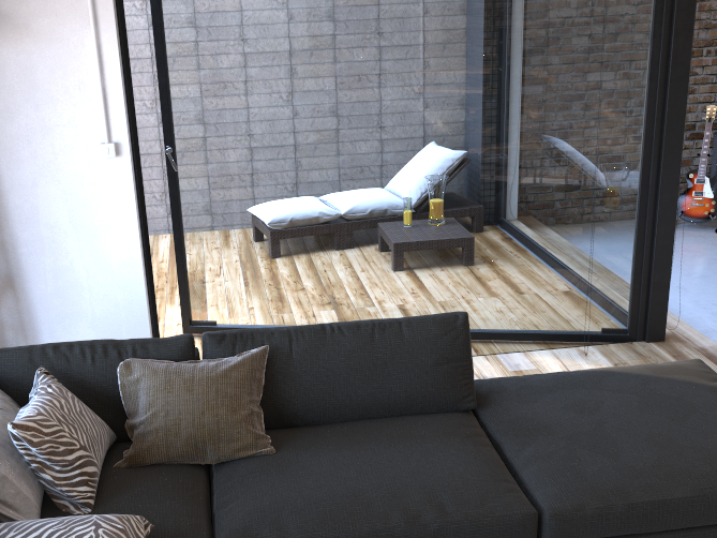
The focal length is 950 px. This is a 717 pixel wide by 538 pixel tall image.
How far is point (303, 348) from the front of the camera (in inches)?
129

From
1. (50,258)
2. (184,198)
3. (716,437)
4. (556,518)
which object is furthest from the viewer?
(184,198)

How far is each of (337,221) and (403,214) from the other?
349 millimetres

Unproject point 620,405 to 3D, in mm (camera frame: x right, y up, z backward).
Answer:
(922, -483, -3352)

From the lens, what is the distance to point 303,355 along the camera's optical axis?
3280 millimetres

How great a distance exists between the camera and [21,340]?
14.0 feet

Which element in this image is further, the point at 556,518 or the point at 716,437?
the point at 716,437

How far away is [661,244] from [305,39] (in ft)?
6.66

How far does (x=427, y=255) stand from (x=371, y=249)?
0.96 feet

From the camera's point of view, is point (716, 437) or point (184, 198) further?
point (184, 198)

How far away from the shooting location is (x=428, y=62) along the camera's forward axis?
15.4 feet

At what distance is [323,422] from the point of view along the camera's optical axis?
10.8 ft

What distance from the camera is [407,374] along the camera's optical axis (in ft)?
10.9

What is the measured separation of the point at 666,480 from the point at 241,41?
3.00 m

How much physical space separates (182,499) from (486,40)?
2.78m

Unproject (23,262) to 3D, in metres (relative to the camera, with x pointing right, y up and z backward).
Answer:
(-1.48, 0.03, -4.16)

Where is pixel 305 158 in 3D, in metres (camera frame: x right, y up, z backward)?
(-0.27, 0.57, -4.91)

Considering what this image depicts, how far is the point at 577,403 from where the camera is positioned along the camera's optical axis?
11.1 ft

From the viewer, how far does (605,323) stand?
4.97 m

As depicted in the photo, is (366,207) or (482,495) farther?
(366,207)

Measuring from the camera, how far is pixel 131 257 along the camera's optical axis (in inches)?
167

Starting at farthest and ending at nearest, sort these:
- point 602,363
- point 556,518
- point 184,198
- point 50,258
1. point 184,198
2. point 602,363
3. point 50,258
4. point 556,518

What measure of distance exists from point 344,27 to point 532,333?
183 centimetres
